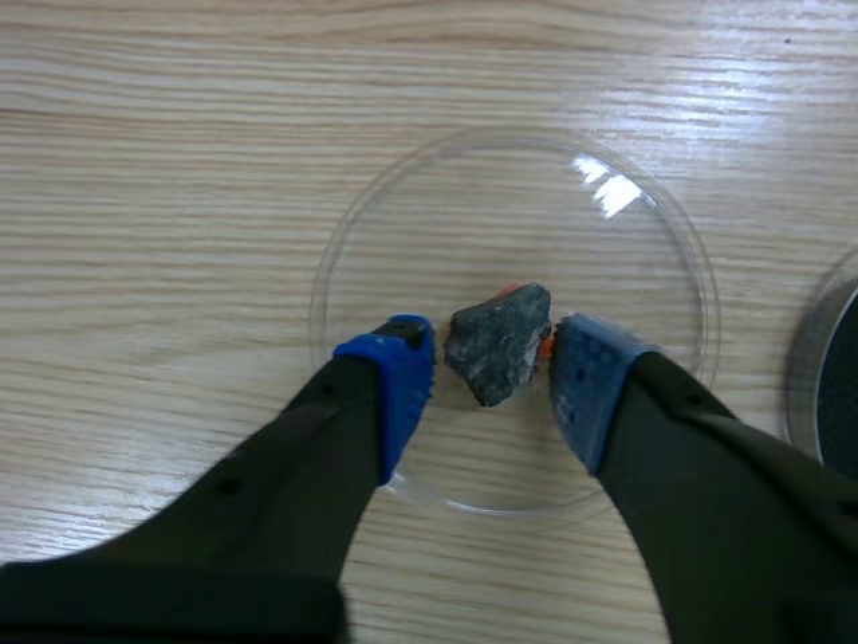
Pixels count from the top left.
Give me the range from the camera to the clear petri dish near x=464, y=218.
Around 12.8 cm.

